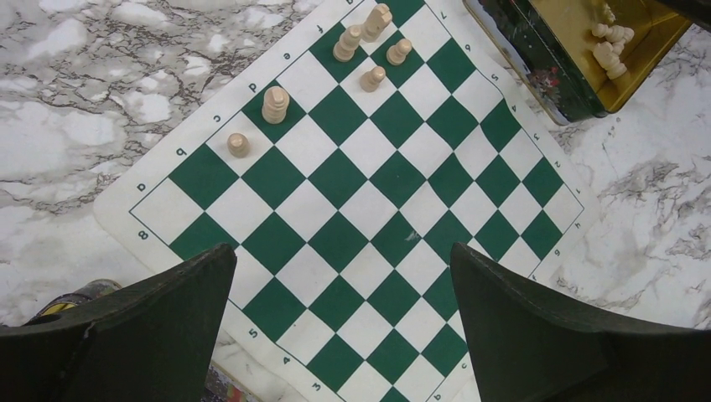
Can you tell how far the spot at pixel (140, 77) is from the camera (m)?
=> About 0.264 m
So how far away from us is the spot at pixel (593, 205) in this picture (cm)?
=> About 37.7 cm
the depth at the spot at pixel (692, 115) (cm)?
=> About 41.3 cm
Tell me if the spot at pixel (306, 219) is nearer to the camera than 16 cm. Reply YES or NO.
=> NO
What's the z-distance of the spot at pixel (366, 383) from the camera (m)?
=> About 0.314 m
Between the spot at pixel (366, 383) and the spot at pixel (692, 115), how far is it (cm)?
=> About 46.8 cm
